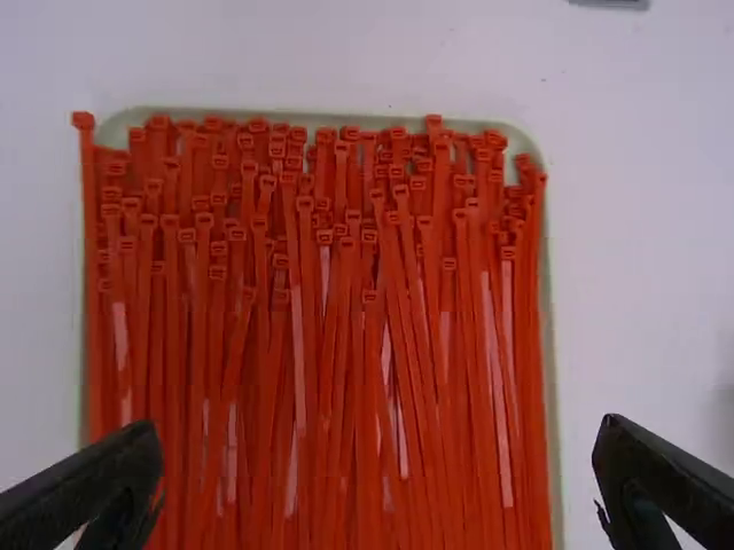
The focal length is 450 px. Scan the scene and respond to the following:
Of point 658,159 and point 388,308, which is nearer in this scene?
point 388,308

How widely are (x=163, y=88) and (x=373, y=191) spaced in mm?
132

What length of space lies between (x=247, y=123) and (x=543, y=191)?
7.11 inches

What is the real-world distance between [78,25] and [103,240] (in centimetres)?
12.4

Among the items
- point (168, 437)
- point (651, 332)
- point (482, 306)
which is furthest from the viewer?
point (651, 332)

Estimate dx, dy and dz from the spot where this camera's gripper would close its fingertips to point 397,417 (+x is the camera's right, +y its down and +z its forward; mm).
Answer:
(11, 43, 156)

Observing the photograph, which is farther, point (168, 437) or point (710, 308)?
point (710, 308)

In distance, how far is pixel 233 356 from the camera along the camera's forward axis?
0.234 metres

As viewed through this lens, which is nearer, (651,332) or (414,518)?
(414,518)

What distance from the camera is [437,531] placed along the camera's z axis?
0.248 meters

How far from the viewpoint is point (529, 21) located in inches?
11.79

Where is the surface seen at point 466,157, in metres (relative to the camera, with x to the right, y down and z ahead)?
(0.055, -0.075, 0.276)

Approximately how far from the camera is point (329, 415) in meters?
0.240

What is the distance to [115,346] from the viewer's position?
227mm

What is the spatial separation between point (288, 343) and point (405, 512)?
0.114m

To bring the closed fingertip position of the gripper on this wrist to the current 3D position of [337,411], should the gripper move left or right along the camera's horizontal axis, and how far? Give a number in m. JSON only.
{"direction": "left", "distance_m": 0.022}

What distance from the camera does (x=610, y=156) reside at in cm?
30.1

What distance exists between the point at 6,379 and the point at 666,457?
0.921 feet

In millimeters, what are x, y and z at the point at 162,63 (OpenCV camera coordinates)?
(-123, -123, 253)

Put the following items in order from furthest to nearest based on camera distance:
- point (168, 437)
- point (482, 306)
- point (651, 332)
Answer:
point (651, 332) > point (482, 306) > point (168, 437)

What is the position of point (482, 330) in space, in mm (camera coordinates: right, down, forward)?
(61, 30, 262)

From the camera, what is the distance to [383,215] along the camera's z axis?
0.833ft

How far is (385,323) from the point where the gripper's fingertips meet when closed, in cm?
15.8

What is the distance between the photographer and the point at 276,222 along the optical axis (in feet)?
0.813

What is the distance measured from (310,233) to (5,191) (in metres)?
0.160

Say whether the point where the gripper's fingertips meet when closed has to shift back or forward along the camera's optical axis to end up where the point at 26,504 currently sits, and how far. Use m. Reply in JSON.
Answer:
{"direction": "back", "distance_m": 0.034}

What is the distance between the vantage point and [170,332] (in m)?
0.231
